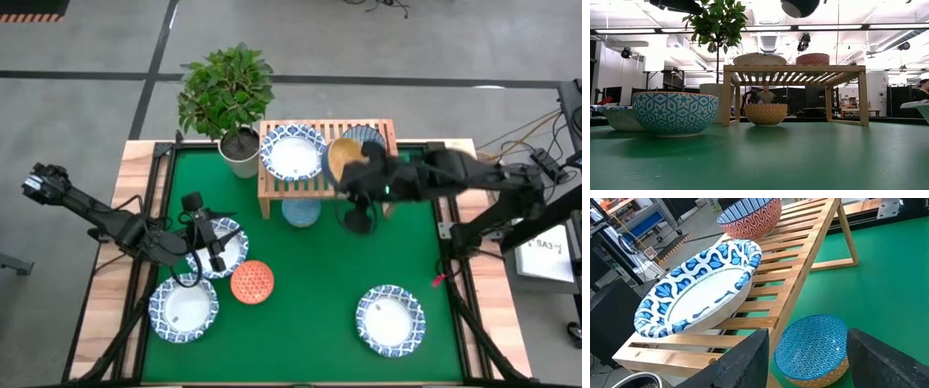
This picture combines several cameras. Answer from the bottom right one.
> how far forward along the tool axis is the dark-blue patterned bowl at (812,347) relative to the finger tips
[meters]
Roughly 0.267 m ahead of the tips.
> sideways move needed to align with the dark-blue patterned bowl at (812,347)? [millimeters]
It comes to 33 mm right.
